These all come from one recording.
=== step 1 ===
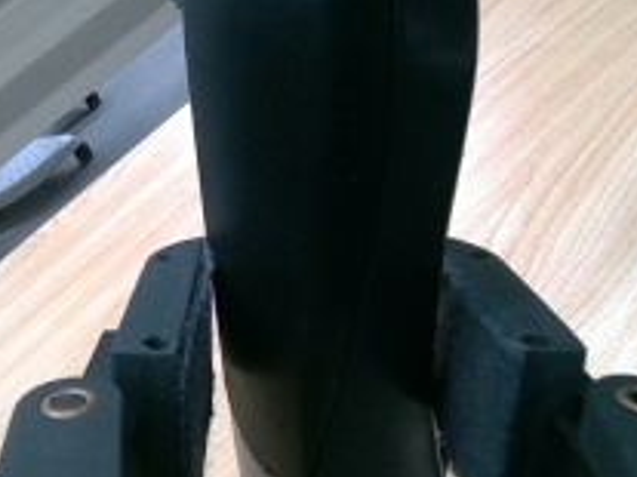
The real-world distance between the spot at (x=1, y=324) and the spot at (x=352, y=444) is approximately eighteen inches.
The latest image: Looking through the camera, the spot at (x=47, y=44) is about fifty-six inches away.
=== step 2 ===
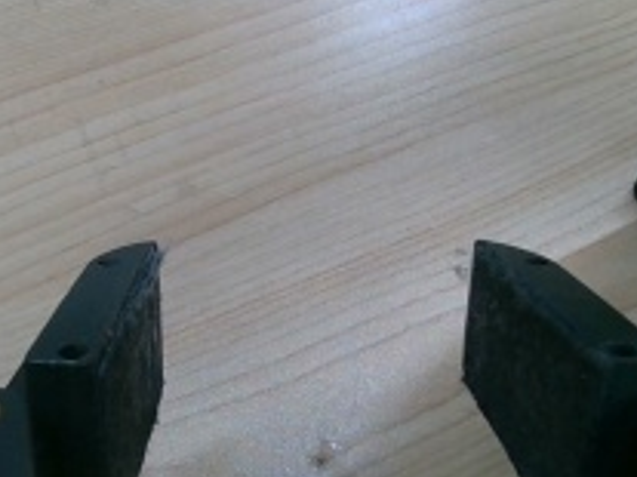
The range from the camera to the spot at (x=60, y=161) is seven inches.
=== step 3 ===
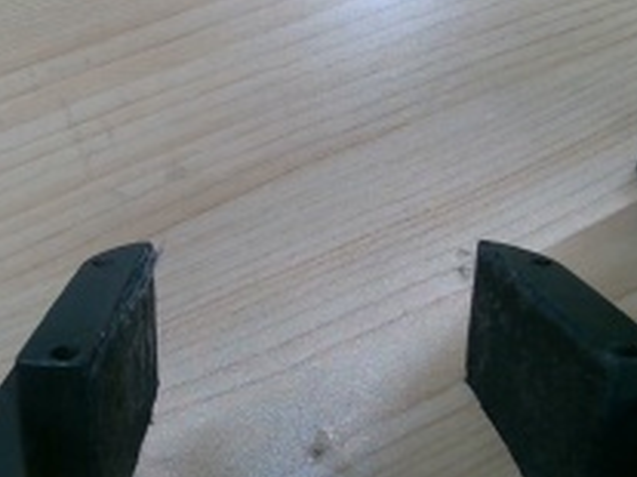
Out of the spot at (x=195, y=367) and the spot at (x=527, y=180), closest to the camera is the spot at (x=195, y=367).
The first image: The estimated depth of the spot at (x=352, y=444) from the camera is three inches.
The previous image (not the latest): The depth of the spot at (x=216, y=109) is eight inches.
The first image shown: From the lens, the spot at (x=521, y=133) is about fifteen inches away.
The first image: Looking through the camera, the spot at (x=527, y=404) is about three inches away.
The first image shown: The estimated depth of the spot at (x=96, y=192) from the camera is twenty-two inches.
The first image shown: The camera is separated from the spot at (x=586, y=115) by fifteen inches.
